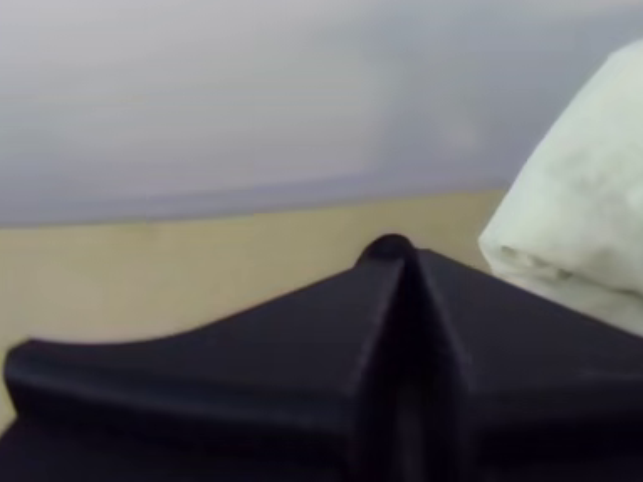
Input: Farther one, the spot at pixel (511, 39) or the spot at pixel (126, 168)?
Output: spot at pixel (126, 168)
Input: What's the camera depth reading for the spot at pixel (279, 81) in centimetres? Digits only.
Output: 45.1
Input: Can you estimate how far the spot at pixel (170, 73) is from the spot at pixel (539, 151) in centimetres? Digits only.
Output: 32.9
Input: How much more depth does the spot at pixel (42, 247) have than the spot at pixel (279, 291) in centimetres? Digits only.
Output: 8.7
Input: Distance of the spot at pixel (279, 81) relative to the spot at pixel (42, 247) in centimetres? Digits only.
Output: 28.0
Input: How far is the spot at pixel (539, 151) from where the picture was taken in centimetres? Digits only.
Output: 22.0
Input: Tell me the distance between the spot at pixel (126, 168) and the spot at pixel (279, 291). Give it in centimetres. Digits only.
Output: 23.2
